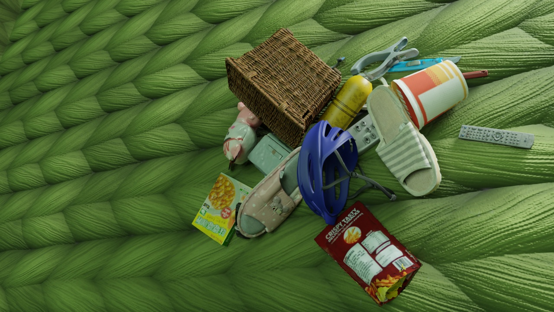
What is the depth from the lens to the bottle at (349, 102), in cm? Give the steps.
Edges: (365, 78), (331, 126)
Actual size across the line of sight ~ 14.5 cm
Apparent size = sqrt((365 - 331)**2 + (126 - 78)**2) = 59 px
Focal length ~ 400 px
Distance from the camera = focal length * actual size / apparent size = 400 * 14.5 / 59 = 98.3 cm
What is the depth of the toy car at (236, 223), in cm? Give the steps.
Edges: (237, 203), (246, 239)
Actual size across the line of sight ~ 9.4 cm
Apparent size = sqrt((246 - 237)**2 + (239 - 203)**2) = 37 px
Distance from the camera = focal length * actual size / apparent size = 400 * 9.4 / 37 = 101.6 cm
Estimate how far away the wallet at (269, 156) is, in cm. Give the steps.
Edges: (280, 141), (256, 167)
Actual size across the line of sight ~ 9.5 cm
Apparent size = sqrt((280 - 256)**2 + (167 - 141)**2) = 35 px
Distance from the camera = focal length * actual size / apparent size = 400 * 9.5 / 35 = 108.6 cm
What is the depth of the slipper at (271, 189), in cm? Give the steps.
Edges: (300, 147), (239, 235)
Actual size across the line of sight ~ 26.2 cm
Apparent size = sqrt((300 - 239)**2 + (235 - 147)**2) = 107 px
Distance from the camera = focal length * actual size / apparent size = 400 * 26.2 / 107 = 97.9 cm
